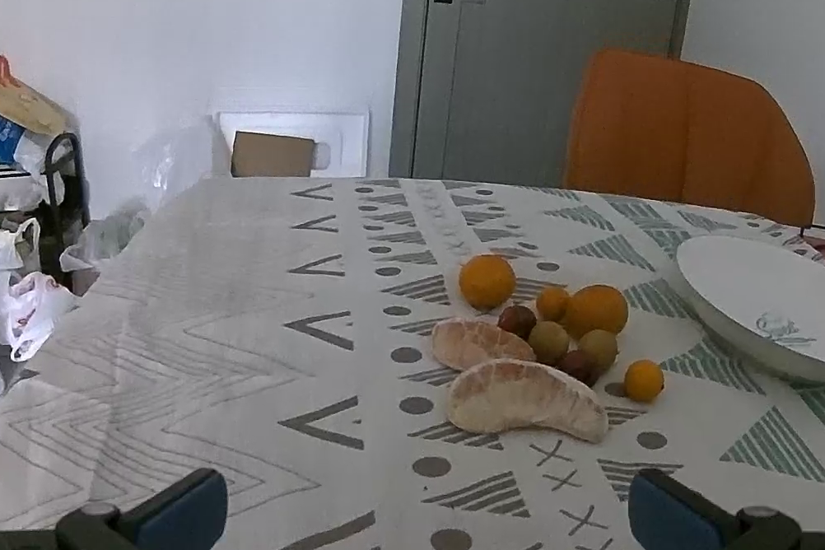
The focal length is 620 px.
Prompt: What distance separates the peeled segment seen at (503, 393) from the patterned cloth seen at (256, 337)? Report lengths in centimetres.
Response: My estimate is 15.1 cm.

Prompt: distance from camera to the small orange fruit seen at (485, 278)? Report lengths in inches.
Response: Roughly 16.0 in.

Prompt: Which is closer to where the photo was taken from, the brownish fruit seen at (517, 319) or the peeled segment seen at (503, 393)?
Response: Pretty sure it's the peeled segment.

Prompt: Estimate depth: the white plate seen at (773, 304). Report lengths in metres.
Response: 0.459 m, roughly.

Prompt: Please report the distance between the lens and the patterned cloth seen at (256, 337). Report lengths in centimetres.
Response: 35.8 cm or so.

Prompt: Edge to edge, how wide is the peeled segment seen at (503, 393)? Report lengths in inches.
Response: roughly 1.4 in

